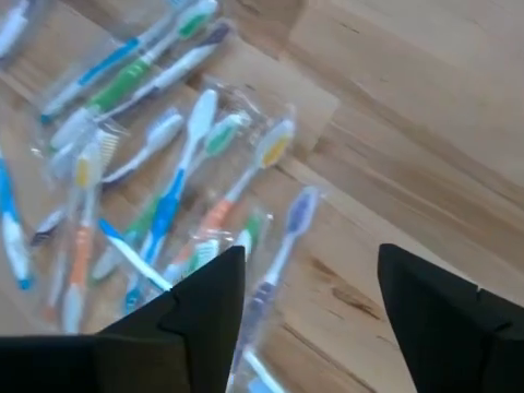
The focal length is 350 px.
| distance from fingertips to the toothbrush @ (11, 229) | 32 cm. |
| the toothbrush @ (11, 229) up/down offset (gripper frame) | 8 cm down. |
